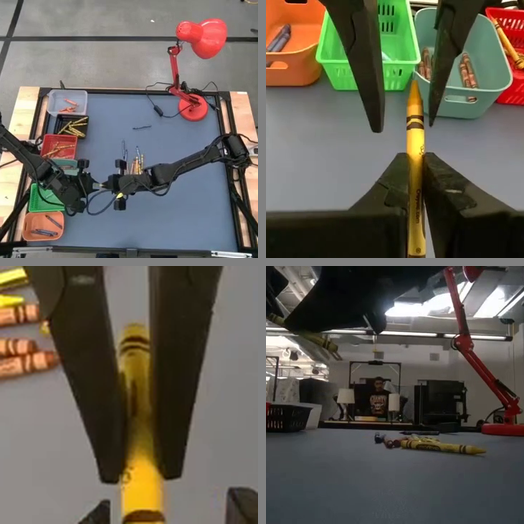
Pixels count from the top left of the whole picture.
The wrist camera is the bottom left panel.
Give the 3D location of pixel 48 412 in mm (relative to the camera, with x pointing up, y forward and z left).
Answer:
(-8, 267, 37)

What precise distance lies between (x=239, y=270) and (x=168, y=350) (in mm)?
190

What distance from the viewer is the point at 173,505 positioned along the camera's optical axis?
240mm

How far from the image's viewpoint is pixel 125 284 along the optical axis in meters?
0.294

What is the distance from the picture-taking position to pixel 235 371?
26.5 cm

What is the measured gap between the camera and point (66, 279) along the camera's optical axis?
109 millimetres

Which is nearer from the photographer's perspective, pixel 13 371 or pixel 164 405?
pixel 164 405

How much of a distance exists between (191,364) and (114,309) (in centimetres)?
17.8

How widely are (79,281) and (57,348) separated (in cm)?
1.4

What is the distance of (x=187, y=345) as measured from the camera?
11.3 cm

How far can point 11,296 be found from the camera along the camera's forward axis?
293 millimetres

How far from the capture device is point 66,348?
0.113 m

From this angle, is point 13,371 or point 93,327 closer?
point 93,327

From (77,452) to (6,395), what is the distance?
0.047 metres

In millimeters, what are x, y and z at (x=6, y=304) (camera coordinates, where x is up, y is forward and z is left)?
(46, 292, 63)

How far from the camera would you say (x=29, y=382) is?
275 millimetres
